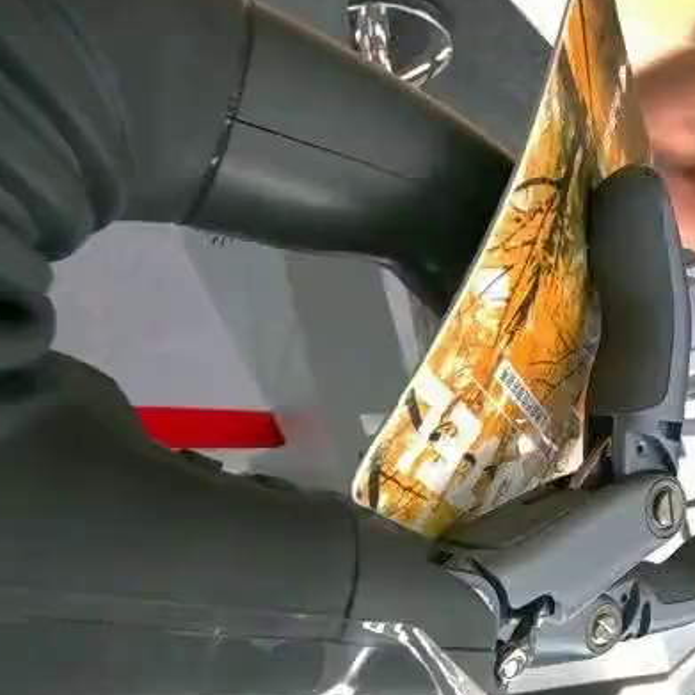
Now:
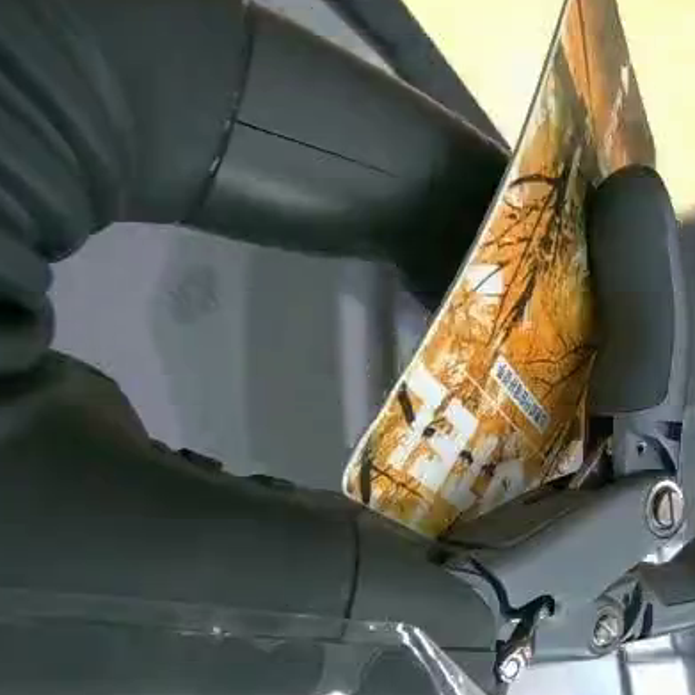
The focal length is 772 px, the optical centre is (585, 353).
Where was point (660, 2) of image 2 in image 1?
out of view
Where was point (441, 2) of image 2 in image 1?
out of view
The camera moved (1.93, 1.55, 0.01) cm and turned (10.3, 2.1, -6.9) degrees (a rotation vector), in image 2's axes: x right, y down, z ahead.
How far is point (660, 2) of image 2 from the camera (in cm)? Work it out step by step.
Match in image 1: out of view, so can't triangulate
Depth by eye ~ 41.5 cm
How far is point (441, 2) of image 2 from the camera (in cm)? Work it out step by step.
Match in image 1: out of view, so can't triangulate
Depth by eye ~ 39.4 cm
